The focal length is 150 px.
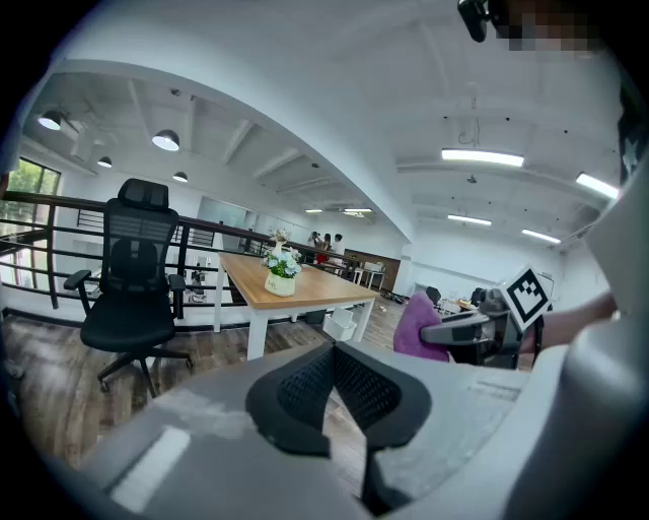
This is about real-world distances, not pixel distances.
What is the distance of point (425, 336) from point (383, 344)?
83.41 inches

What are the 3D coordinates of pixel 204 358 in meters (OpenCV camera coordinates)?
(-0.924, 0.724, 0.850)

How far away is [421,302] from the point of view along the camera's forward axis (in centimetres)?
23.2

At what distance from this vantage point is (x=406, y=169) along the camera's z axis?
2.944 m

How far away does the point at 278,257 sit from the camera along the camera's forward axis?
0.574m

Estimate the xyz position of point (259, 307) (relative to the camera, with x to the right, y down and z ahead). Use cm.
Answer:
(-23.3, 15.6, 48.5)

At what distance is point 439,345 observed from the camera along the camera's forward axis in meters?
0.186

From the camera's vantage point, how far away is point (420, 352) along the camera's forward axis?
0.196 metres

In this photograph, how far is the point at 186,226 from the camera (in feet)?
3.245

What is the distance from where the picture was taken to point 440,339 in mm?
176

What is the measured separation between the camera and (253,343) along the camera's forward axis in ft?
1.727

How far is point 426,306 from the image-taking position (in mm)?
222

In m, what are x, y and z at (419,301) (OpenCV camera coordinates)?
(0.157, 0.068, 0.235)
